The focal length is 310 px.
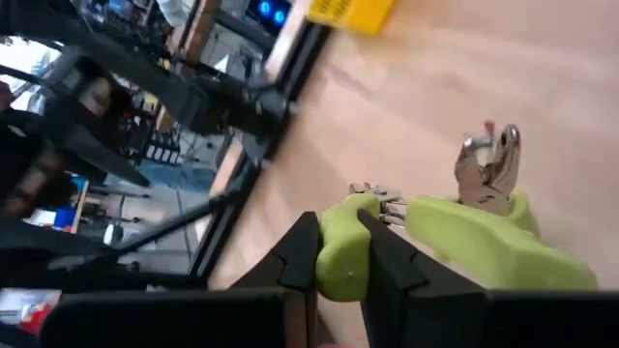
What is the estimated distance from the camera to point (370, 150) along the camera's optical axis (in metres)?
0.36

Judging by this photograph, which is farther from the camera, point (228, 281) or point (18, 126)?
point (228, 281)

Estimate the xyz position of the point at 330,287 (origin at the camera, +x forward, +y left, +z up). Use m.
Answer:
(0.078, -0.005, -0.029)

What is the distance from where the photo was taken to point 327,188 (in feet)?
1.33

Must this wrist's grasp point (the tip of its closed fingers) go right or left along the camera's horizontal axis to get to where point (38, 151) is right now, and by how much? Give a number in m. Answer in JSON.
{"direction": "left", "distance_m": 0.196}

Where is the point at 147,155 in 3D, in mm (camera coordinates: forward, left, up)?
(1804, 926, 98)

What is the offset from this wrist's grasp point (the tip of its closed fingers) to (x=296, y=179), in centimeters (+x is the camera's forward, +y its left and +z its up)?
(36.0, 2.8, 0.8)

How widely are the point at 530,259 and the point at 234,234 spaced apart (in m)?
0.56

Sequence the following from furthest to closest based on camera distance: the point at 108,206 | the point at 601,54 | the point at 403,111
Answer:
the point at 108,206 > the point at 403,111 > the point at 601,54

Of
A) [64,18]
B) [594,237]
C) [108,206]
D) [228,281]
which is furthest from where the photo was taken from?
[108,206]

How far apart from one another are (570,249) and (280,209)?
35.4 cm

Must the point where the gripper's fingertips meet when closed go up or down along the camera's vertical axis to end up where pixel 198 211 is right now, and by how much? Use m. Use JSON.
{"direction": "down", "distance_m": 0.051}

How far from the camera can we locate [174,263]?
66.0 centimetres

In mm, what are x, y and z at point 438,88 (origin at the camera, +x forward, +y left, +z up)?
(306, -127, 82)

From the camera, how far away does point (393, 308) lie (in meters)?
0.07

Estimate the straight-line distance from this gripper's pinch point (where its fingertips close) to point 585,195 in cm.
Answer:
18.7

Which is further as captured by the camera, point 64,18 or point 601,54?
point 64,18

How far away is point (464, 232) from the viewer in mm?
102

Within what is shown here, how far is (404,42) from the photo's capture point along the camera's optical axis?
35.9cm

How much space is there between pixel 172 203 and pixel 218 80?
13.063 ft

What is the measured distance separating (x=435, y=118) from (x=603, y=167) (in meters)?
0.13

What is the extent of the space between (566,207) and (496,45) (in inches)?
5.81

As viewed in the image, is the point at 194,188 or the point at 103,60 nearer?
the point at 103,60

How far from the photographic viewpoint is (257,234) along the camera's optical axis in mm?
523

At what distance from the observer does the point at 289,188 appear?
478mm

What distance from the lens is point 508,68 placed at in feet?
0.84

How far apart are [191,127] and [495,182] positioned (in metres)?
0.42
